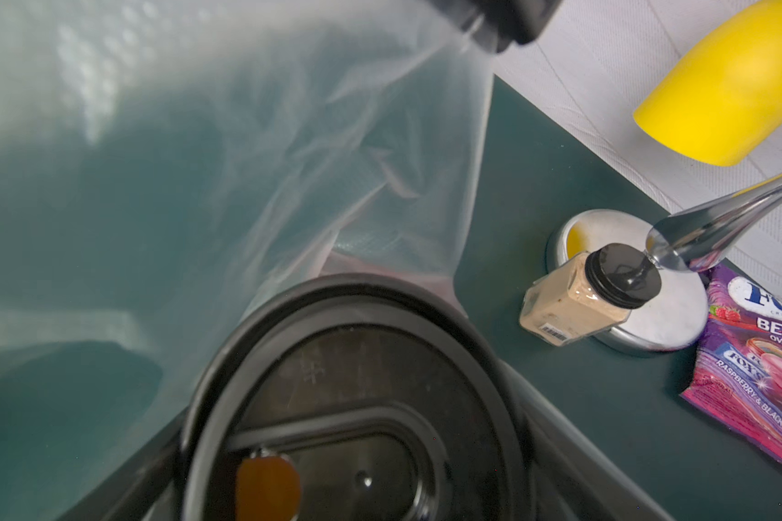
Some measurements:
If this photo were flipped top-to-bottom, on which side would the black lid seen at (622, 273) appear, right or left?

Right

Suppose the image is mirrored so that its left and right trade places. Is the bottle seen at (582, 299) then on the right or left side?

Left

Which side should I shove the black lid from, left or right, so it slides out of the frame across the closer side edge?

Left

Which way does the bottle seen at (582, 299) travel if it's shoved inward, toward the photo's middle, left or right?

Left

